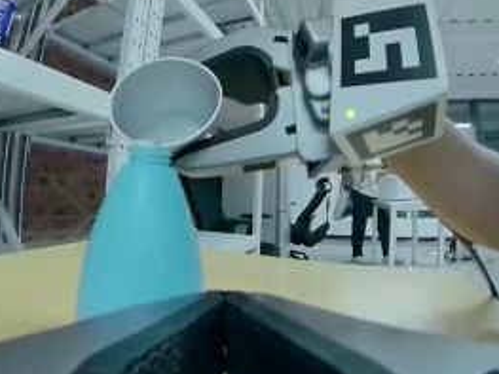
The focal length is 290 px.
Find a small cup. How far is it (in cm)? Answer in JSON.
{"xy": [167, 99], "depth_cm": 21.9}
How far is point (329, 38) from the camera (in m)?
0.17
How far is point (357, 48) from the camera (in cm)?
15.3
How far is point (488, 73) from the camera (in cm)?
388.4
